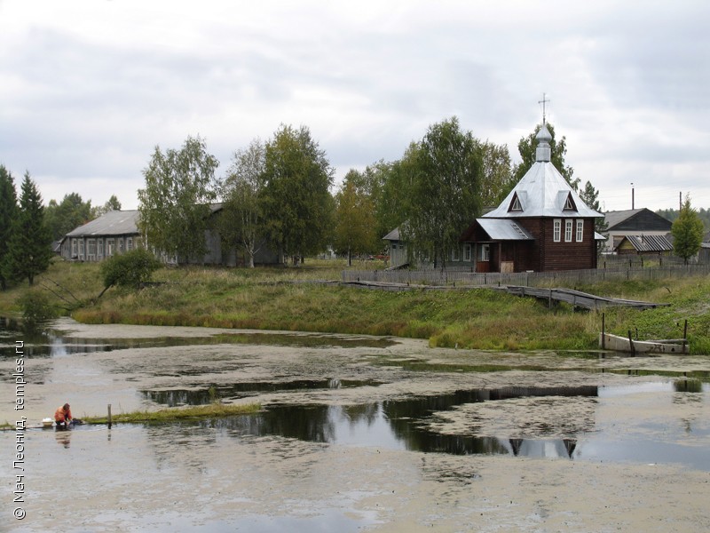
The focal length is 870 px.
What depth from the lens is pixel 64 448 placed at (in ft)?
66.4

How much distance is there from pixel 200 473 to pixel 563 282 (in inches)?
1263

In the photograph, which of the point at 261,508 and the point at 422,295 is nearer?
the point at 261,508

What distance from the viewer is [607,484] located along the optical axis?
658 inches

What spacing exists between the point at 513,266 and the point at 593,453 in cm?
3463

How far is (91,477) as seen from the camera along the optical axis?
58.3 feet

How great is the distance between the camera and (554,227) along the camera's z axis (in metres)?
52.9

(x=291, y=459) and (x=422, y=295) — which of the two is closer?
(x=291, y=459)

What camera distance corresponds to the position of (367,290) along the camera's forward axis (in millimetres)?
49438

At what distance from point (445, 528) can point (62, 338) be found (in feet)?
109

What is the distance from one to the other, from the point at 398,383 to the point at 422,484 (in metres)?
11.6

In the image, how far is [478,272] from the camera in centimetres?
5312

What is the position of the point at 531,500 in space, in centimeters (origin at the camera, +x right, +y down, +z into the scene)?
(320, 425, 1579)

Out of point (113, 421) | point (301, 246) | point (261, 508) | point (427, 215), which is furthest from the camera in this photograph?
point (301, 246)

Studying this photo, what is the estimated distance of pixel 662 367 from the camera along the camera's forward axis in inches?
1188

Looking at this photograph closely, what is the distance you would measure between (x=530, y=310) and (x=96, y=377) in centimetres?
2033

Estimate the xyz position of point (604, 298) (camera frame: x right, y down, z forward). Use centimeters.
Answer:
(1159, 146, 4028)

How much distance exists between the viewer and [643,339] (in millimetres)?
34688

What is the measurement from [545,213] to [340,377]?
1030 inches

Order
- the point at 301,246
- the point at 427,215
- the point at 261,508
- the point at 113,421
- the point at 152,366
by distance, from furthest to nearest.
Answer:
1. the point at 301,246
2. the point at 427,215
3. the point at 152,366
4. the point at 113,421
5. the point at 261,508

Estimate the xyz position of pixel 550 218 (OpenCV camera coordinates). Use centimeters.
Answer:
(1186, -288, 5266)

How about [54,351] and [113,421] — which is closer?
[113,421]

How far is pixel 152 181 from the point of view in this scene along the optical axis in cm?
6756
